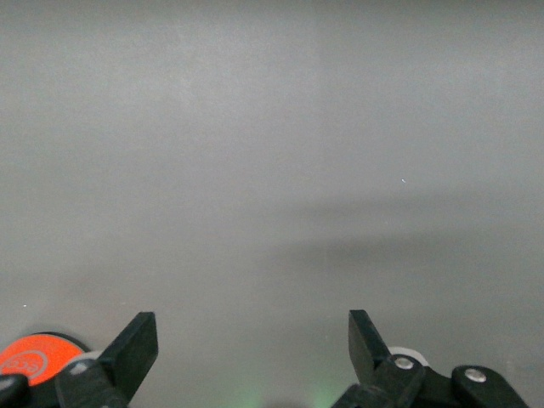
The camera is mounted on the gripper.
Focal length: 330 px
[request] Please compute the straight-line distance between the surface at <117, 184> and the surface at <232, 274>. Roughly is fine.
[reply] 0.25 m
[request] Compute the norm of the vector from the surface at <365, 297> to the surface at <370, 104>. Roughly is fine.
[reply] 0.34 m
[request] Work out how far the surface at <319, 155> is from the surface at <297, 349>. Roughly is fine.
[reply] 0.37 m
[request] the depth at the surface at <297, 349>? Roughly is fine.
[reply] 0.63 m
[request] I'd like the distance from the camera to the surface at <365, 297>. Roughly is fine.
[reply] 0.61 m
[request] What depth would a depth sensor at the camera report for the surface at <507, 274>? Roughly is fine.
[reply] 0.60 m
[request] Give me the range from the camera to the surface at <319, 155>. Roughly is fine.
[reply] 0.55 m
[request] From where this photo was taken, how far away is the surface at <117, 184>? Roughly is fine.
[reply] 0.56 m
